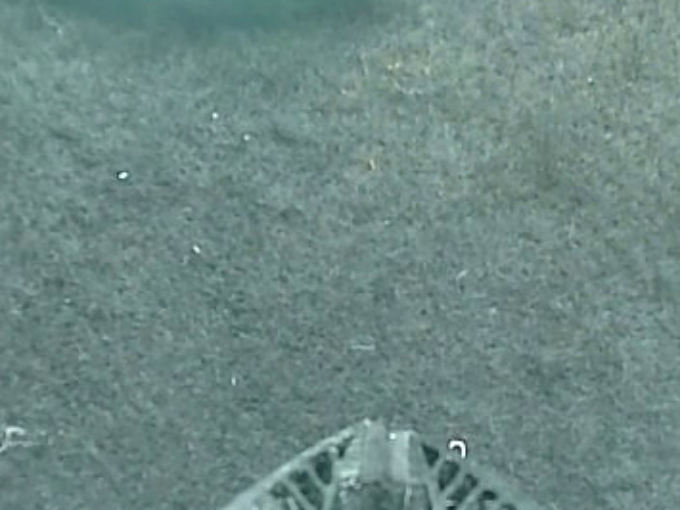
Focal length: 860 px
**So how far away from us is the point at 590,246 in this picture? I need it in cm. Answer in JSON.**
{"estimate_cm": 14.6}

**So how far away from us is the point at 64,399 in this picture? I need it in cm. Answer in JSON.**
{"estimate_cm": 15.4}

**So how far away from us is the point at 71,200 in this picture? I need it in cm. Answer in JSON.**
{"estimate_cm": 16.3}

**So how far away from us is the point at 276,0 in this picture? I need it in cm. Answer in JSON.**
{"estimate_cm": 16.5}

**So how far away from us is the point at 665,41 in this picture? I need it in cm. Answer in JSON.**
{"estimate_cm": 15.1}

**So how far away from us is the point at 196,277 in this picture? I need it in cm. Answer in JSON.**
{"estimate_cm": 15.5}

